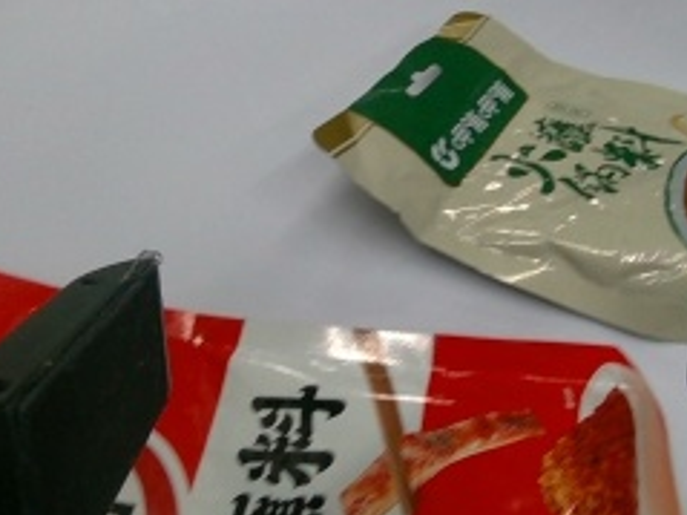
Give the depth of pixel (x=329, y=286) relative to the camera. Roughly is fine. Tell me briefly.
The z-distance from the camera to pixel (x=329, y=286) is 8 inches.

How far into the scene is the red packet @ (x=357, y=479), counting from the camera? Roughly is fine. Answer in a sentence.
The red packet @ (x=357, y=479) lies at roughly 6 inches from the camera.

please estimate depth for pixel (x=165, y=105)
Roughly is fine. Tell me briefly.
The distance from the camera to pixel (x=165, y=105) is 11 inches.

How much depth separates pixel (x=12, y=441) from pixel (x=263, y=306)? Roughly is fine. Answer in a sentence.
The distance from the camera to pixel (x=263, y=306) minus the distance to pixel (x=12, y=441) comes out to 6 inches.

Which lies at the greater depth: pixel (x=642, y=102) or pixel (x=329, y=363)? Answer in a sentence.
Given pixel (x=642, y=102) and pixel (x=329, y=363), the farther one from the lens is pixel (x=642, y=102).

